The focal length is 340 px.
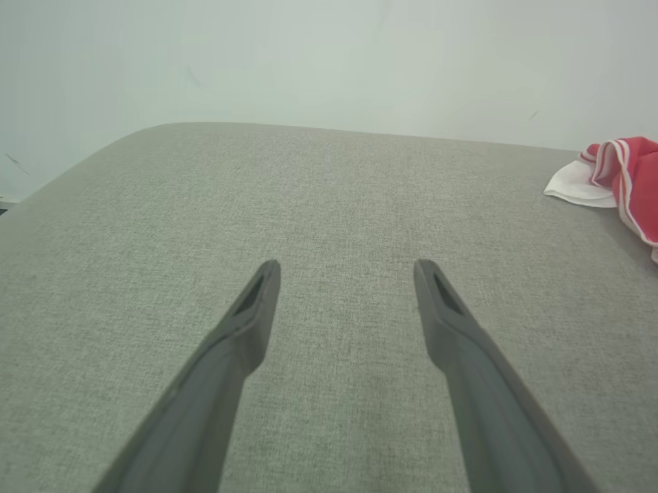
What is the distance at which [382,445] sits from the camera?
5.60 inches

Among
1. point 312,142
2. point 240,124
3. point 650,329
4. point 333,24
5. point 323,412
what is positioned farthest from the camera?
point 333,24

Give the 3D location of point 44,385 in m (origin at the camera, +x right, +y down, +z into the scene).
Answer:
(-0.144, 0.070, 0.163)

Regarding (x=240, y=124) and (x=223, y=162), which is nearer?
(x=223, y=162)

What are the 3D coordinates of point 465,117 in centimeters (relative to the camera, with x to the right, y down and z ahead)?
(24.1, -22.8, 57.5)

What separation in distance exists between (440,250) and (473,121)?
0.452m

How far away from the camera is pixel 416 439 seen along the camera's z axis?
14.3cm

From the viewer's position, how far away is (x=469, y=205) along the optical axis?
0.271 metres

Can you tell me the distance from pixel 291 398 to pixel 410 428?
57 mm

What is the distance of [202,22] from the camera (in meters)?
0.541

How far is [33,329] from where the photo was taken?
7.33 inches

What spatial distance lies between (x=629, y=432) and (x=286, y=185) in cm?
27.6

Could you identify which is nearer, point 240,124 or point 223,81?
point 240,124

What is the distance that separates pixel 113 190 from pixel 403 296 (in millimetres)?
271

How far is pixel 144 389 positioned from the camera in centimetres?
16.2

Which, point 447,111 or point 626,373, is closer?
point 626,373

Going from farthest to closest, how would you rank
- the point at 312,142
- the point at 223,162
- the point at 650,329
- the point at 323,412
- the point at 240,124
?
the point at 240,124 > the point at 312,142 > the point at 223,162 > the point at 650,329 > the point at 323,412

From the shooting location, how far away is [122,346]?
0.583ft

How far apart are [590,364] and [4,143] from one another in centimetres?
104.1

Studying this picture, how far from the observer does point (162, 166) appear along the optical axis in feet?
1.095

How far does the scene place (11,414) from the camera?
0.153 metres

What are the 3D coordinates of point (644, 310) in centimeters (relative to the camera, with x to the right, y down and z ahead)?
(19.6, 4.0, 18.8)

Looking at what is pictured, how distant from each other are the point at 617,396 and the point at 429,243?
135 millimetres
